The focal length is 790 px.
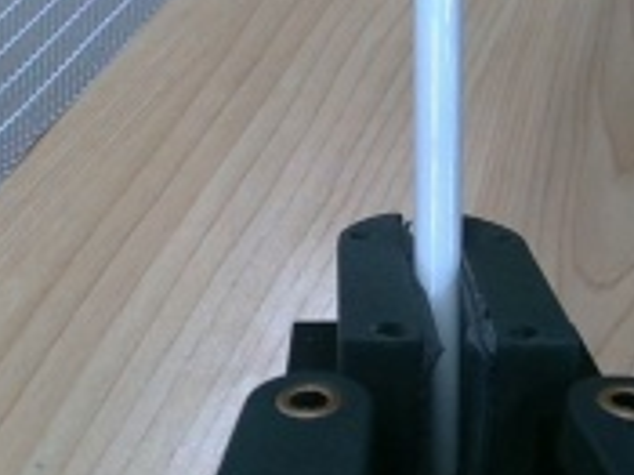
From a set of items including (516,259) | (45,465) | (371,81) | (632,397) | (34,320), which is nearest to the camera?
(632,397)

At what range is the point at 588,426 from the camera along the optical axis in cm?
7.1

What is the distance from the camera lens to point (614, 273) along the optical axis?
0.650 feet

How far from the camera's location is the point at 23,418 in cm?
18.8

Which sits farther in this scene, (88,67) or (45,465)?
(88,67)

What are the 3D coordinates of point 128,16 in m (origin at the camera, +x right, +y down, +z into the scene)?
(-0.065, -0.076, 0.285)

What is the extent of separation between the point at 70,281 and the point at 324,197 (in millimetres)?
72

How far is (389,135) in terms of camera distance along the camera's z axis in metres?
0.24

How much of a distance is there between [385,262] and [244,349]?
103mm

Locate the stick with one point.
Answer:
[440, 132]

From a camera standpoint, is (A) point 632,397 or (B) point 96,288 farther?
(B) point 96,288

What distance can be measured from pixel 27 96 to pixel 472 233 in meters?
0.20

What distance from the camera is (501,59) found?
254 mm

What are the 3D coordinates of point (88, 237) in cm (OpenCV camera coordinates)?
(-6.2, 0.0, 22.2)

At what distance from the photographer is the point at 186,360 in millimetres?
194

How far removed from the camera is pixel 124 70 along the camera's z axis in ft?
0.87

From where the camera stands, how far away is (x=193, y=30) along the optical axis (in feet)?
0.91

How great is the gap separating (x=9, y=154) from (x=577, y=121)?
0.560ft
